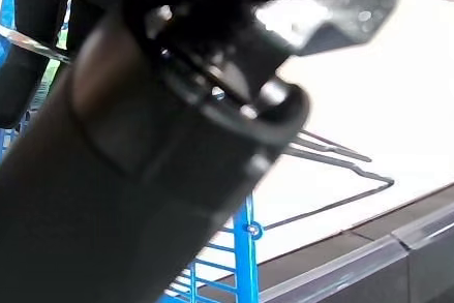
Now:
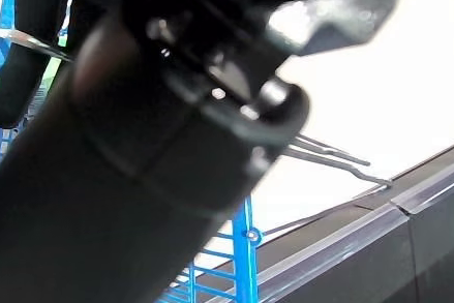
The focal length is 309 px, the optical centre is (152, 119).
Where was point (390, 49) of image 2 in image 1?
[405, 76]
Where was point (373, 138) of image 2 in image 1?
[380, 165]
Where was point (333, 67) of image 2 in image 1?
[345, 91]
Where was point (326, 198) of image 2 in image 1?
[325, 223]
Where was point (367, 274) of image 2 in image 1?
out of view
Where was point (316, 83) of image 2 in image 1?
[327, 105]
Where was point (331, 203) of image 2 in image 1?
[330, 228]
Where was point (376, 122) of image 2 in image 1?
[384, 150]
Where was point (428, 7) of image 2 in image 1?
[448, 36]
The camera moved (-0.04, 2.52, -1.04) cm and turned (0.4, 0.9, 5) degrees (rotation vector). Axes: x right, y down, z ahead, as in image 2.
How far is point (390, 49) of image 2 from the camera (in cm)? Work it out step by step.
Same point in image 1: (405, 76)
Lens distortion: small
Without the rotation = (405, 76) rotated by (-0.4, -0.9, -5) degrees = (392, 57)
Disparity in y = 57 - 49 = 8 px, too small to triangulate
Estimated depth: about 85.2 cm
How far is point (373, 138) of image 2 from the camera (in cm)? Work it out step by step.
Same point in image 1: (380, 165)
Lens distortion: small
Without the rotation = (380, 165) rotated by (-0.4, -0.9, -5) degrees = (376, 147)
Disparity in y = 147 - 138 = 9 px, too small to triangulate
Estimated depth: about 82.4 cm
